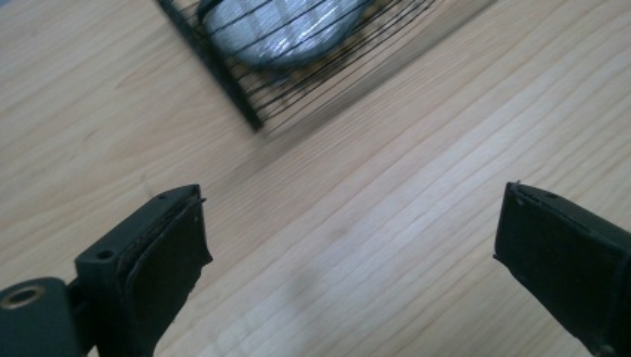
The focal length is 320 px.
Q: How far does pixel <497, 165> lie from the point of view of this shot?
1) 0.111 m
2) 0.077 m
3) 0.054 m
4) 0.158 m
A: 4
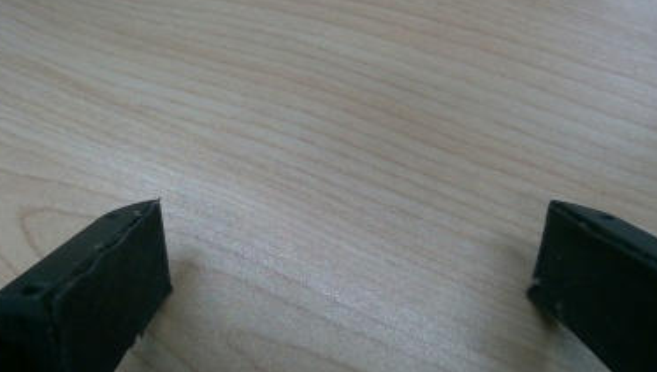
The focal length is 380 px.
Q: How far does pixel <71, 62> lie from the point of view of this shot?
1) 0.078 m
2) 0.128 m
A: 2
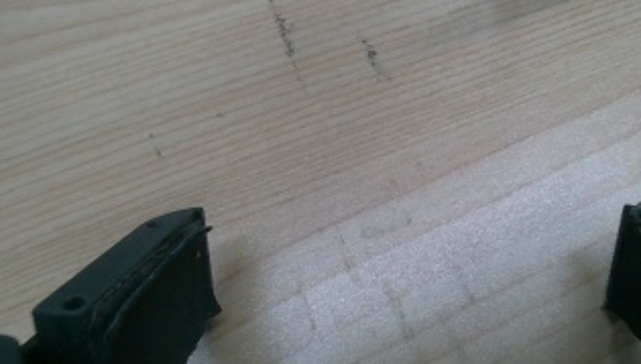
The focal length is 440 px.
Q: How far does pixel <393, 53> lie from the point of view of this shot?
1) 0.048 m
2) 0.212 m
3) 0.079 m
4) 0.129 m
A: 4
